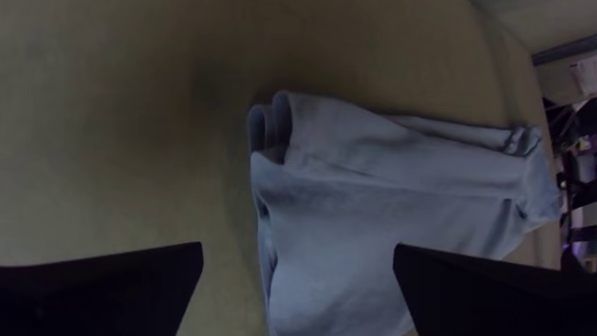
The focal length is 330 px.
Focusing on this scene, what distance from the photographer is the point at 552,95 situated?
1372mm

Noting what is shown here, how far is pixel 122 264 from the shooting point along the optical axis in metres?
0.06

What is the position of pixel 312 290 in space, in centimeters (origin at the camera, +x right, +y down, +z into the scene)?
(0.9, 8.1, 20.6)

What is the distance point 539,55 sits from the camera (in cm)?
78.1

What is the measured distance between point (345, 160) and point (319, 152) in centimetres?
2.3

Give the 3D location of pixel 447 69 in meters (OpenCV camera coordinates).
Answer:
(0.187, -0.124, 0.370)

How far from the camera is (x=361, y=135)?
0.752 feet

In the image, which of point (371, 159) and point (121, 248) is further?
point (371, 159)

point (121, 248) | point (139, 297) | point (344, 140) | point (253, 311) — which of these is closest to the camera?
point (139, 297)

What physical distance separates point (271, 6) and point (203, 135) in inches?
4.56

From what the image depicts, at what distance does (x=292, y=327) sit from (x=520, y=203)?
0.42m

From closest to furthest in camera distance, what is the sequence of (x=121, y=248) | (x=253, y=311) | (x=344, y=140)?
(x=121, y=248) < (x=253, y=311) < (x=344, y=140)

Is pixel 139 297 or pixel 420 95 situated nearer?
pixel 139 297

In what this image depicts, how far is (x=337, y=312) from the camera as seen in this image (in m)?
0.21

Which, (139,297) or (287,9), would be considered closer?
(139,297)

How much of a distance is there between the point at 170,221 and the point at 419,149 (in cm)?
20.6

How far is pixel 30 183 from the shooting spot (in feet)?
0.41

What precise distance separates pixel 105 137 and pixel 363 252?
186 millimetres

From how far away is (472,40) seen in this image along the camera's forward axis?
1.479 ft

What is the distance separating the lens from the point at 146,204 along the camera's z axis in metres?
0.16

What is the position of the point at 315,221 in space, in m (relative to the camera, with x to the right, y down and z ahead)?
(0.011, 0.034, 0.209)

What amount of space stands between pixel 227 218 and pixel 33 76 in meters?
0.14

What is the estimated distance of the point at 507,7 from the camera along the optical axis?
0.51m
